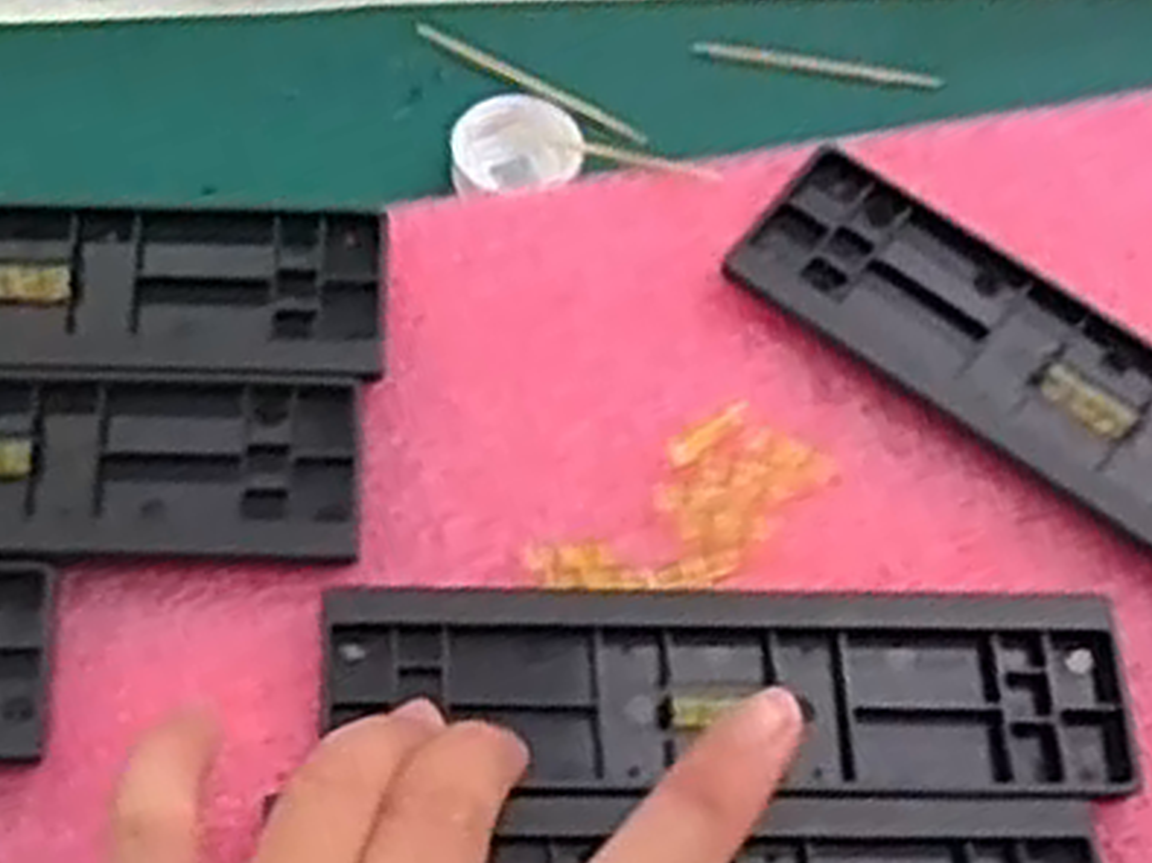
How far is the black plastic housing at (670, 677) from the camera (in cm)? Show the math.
Edge pixels: (323, 697), (1130, 708)
Physical size ≈ 16.1 cm
Apparent size = √((1130 - 323)² + (708 - 697)²) = 807 px
Focal length ≈ 1800 px
Distance = focal length × physical size / apparent size = 1800 × 16.1 / 807 = 35.9 cm
